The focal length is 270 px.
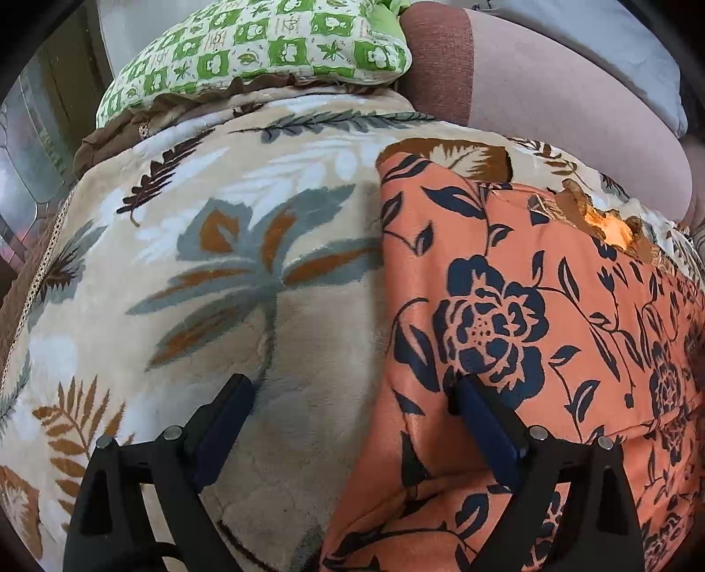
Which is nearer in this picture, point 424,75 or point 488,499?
point 488,499

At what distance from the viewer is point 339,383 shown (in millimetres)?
119

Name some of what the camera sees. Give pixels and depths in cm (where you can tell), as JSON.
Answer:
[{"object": "pinkish bolster", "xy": [573, 101]}, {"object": "beige leaf-patterned blanket", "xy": [212, 273], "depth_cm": 14.9}, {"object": "green-and-white checked pillow", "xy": [273, 49]}]

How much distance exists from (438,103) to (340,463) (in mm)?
422

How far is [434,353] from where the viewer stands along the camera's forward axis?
0.351 ft

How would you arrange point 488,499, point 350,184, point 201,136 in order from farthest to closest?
point 201,136 > point 350,184 > point 488,499

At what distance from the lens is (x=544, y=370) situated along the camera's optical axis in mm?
103

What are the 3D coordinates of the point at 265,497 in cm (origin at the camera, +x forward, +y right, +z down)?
(9.1, -3.7, 8.5)

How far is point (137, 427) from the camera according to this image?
0.324 ft

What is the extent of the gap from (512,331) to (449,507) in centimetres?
8.4

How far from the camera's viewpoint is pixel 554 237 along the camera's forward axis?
0.14m

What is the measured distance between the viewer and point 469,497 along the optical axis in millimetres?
77

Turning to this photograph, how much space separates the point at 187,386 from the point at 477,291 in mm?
151

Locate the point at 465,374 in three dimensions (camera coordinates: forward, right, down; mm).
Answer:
(104, 48, 30)

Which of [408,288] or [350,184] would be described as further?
[350,184]

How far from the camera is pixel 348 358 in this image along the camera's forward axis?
12.6 cm

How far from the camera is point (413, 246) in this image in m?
0.13

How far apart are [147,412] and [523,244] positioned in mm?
234
